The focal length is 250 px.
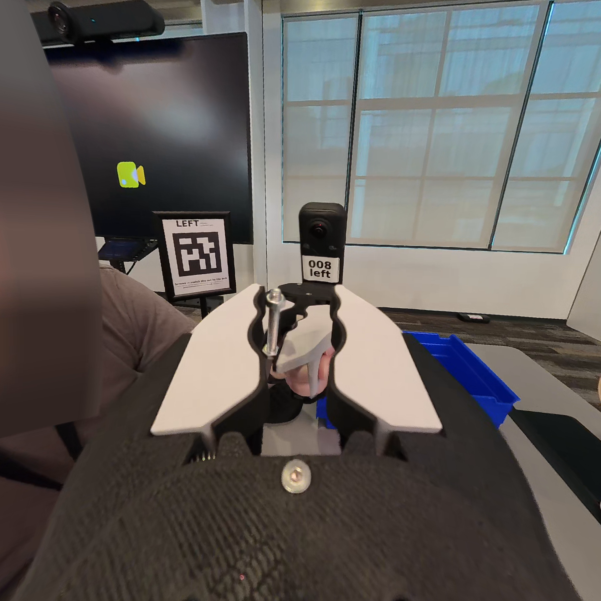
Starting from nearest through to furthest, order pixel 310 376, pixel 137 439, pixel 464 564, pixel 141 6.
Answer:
pixel 464 564
pixel 137 439
pixel 310 376
pixel 141 6

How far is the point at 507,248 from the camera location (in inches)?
105.35

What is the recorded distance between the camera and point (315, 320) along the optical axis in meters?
0.182

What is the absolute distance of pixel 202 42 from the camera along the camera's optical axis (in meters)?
1.187

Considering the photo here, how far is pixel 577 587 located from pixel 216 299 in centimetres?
190.1

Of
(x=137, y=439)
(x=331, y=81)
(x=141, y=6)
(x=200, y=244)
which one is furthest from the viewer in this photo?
(x=331, y=81)

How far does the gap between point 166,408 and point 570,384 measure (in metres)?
2.584

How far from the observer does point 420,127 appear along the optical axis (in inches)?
97.41

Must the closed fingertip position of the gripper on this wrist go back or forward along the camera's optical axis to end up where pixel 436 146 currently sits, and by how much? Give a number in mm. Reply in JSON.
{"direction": "forward", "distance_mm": 2359}

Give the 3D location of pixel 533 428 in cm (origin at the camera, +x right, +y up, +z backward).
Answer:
(41.1, -22.5, -44.5)

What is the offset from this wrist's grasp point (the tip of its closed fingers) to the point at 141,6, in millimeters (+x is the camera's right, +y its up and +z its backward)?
(-692, 1277, -955)

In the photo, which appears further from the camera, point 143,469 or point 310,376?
point 310,376

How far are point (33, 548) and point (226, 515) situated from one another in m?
0.420

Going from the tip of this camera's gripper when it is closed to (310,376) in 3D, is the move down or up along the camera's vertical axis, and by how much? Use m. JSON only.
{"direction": "down", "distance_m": 0.059}

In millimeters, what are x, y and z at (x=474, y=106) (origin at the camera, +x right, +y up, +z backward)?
(1631, 1816, -2365)

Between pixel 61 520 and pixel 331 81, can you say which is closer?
pixel 61 520

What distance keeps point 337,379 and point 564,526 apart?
0.455 meters

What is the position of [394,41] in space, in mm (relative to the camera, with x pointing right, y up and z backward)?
(857, 2361, -2298)

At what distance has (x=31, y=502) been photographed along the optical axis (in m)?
0.269

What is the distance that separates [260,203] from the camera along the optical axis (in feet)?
8.747

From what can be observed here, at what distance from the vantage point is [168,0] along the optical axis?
90.20 inches

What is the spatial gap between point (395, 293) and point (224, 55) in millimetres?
2505

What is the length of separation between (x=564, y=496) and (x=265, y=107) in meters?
3.177

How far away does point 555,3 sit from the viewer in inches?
81.88

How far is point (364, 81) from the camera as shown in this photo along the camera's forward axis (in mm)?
2421

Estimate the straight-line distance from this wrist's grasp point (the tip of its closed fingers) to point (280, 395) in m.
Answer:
0.396
